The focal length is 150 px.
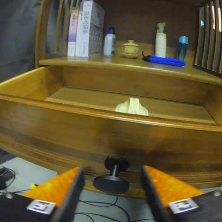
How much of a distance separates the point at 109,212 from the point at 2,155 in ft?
2.828

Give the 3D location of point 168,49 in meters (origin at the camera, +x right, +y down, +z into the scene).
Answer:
(0.262, -0.319, 0.573)

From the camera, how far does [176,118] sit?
34.7cm

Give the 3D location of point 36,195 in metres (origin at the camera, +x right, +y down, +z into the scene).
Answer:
(-0.055, 0.071, 0.080)

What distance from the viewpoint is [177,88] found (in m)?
0.415

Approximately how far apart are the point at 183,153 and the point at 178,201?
0.253 feet

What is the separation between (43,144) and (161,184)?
0.148 metres

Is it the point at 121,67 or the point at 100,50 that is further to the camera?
the point at 100,50

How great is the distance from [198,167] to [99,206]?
0.687 meters

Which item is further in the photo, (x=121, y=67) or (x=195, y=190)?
(x=121, y=67)

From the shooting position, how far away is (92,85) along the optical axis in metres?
0.470

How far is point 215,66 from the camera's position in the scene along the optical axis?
0.385m

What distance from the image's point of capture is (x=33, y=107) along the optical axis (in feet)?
0.473

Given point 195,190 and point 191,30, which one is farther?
point 191,30

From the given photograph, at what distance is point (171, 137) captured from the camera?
4.99 inches

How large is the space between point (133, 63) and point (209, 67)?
29.8cm

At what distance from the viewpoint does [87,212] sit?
55.9cm

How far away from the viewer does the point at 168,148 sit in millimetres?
134

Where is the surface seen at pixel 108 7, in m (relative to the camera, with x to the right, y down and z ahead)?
(-0.013, -0.558, 0.527)

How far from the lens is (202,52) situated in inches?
18.90

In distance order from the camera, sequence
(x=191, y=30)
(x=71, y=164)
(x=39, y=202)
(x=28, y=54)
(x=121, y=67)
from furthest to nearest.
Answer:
(x=28, y=54), (x=191, y=30), (x=121, y=67), (x=71, y=164), (x=39, y=202)

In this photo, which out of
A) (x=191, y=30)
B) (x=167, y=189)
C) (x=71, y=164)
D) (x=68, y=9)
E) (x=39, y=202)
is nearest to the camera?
(x=39, y=202)

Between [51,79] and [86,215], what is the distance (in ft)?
2.377
